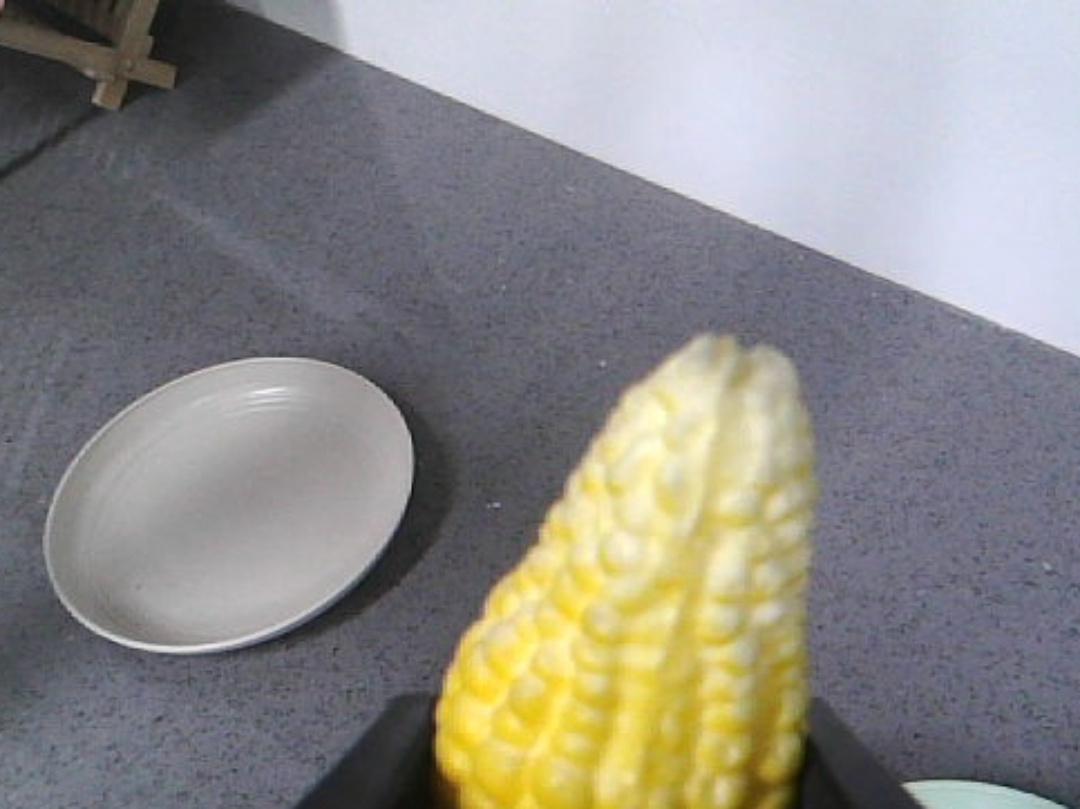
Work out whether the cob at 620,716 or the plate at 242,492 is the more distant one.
the plate
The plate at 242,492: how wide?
20.3 centimetres
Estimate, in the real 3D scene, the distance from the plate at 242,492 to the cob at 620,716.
58.6 centimetres
